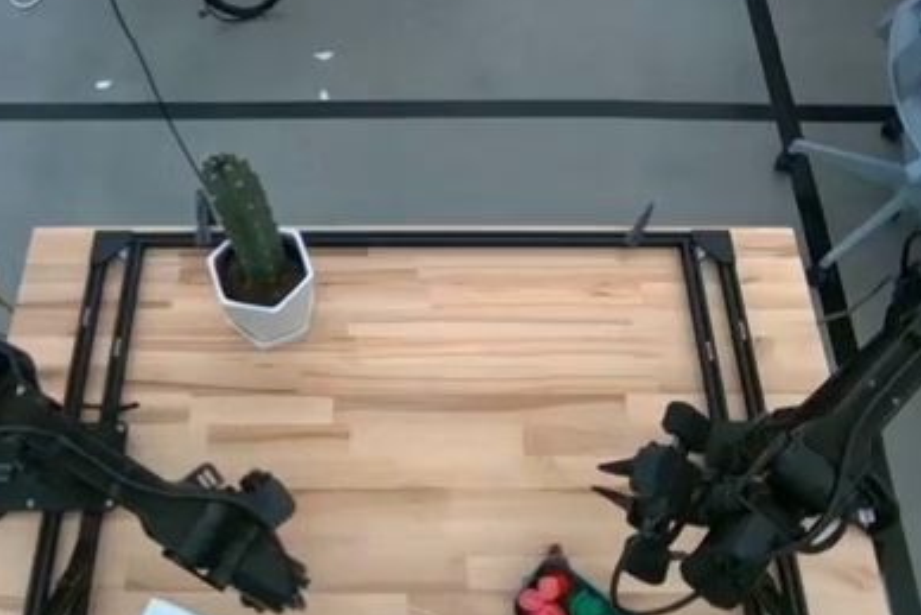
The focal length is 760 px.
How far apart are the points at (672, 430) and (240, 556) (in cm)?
45.9
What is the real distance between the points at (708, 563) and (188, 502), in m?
0.470
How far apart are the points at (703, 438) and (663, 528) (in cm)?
11.0
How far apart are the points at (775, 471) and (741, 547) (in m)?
0.073
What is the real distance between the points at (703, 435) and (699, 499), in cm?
9.5
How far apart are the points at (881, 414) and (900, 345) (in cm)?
6.6
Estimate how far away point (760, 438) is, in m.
0.904
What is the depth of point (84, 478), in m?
0.663
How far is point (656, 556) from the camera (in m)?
0.754
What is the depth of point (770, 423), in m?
0.899
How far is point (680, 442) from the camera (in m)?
0.801
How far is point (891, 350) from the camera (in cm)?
66.9
